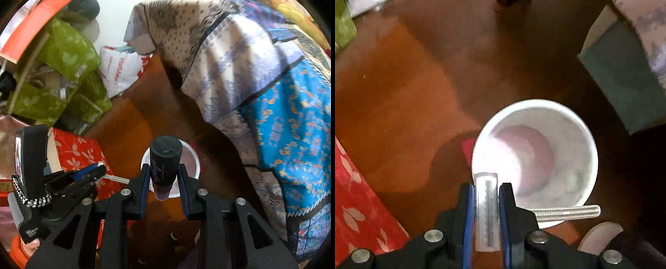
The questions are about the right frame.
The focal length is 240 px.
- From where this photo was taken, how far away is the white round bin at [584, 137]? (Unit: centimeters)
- About 34.6 cm
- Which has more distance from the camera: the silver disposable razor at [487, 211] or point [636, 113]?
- Point [636, 113]
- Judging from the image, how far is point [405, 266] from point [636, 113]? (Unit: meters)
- About 0.566 m
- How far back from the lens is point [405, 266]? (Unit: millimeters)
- About 61 mm
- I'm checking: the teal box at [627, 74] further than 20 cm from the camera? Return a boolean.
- True
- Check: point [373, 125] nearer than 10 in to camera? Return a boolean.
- False
